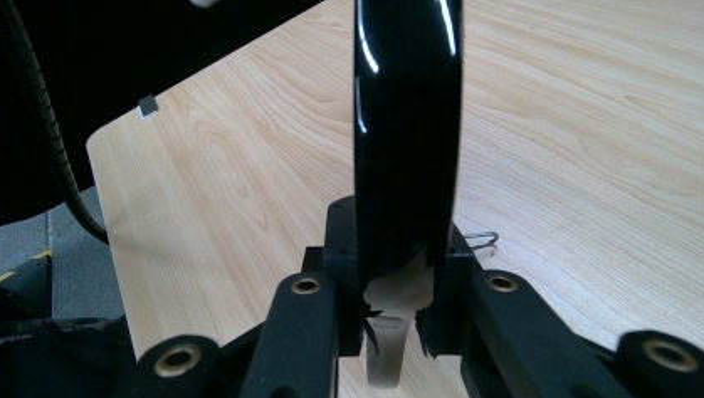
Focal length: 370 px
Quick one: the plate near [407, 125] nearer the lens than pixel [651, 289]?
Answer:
yes
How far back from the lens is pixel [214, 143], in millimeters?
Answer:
~390 mm
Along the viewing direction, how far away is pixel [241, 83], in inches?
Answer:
~17.8 in
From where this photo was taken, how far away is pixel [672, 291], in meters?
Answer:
~0.199 m
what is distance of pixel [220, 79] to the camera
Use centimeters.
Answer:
~47.2 cm
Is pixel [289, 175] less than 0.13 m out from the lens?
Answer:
no
